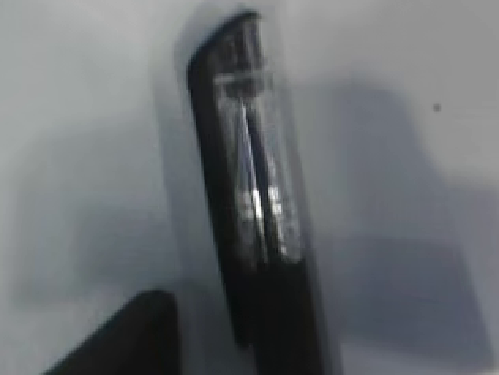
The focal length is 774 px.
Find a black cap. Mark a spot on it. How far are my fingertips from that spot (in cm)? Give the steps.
Where the fingertips would meet: pixel (367, 344), depth ≈ 12.0 cm
Black cap: pixel (259, 260), depth ≈ 11.5 cm
Ahead = object depth − fingertip depth = 11.5 − 12.0 = -0.5 cm
Right of the fingertips ≈ -1.6 cm
Down from the fingertips ≈ -1.4 cm
Straight-line distance = √(ahead² + right² + down²) = √((-0.5)² + (-1.6)² + (-1.4)²) = 2.2 cm
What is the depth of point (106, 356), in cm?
9.6
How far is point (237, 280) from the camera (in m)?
0.117
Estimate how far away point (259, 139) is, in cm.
11.5
